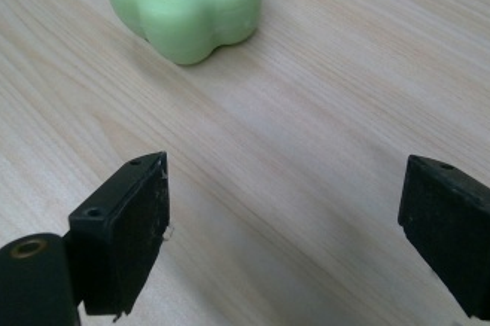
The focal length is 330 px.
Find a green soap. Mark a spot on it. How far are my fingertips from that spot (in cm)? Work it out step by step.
Where the fingertips would meet: at (278, 166), depth ≈ 11.2 cm
Green soap: at (188, 8), depth ≈ 12.2 cm
Ahead = object depth − fingertip depth = 12.2 − 11.2 = 1.0 cm
Right of the fingertips ≈ -3.3 cm
Down from the fingertips ≈ -5.9 cm
Total distance = √(ahead² + right² + down²) = √(1.0² + (-3.3)² + (-5.9)²) = 6.8 cm
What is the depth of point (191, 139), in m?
0.141
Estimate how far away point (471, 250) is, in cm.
6.9
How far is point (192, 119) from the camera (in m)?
0.144
